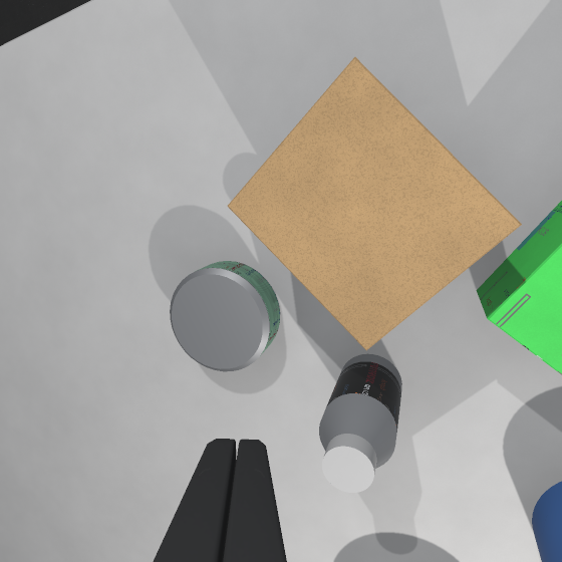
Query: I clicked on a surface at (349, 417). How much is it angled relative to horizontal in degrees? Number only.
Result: 63
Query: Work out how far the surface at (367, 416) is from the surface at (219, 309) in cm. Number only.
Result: 13.6
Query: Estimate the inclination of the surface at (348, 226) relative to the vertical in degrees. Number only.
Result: 90
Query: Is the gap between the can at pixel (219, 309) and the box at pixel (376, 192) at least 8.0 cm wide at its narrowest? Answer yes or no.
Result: No.
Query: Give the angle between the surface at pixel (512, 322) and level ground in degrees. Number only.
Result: 0
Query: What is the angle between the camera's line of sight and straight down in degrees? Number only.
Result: 23
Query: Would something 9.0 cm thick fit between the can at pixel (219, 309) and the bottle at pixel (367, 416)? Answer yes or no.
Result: No.
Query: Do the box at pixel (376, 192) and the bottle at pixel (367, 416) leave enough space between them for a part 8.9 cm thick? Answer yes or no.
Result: No.
